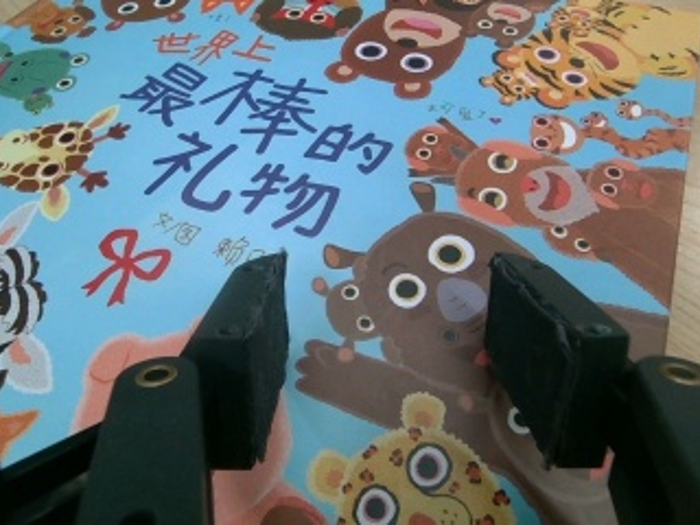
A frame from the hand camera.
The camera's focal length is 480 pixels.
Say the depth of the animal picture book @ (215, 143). Approximately 15.3 centimeters
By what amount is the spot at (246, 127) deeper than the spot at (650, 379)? Approximately 9.5 centimeters
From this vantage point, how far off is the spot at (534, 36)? Approximately 17.5 centimeters
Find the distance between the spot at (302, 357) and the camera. Approximately 11.1 centimeters
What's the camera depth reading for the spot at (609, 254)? Approximately 12.2 centimeters
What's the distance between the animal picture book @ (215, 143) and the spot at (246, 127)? Approximately 1.1 centimeters
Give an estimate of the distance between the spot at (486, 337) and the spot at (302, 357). Approximately 4.3 centimeters
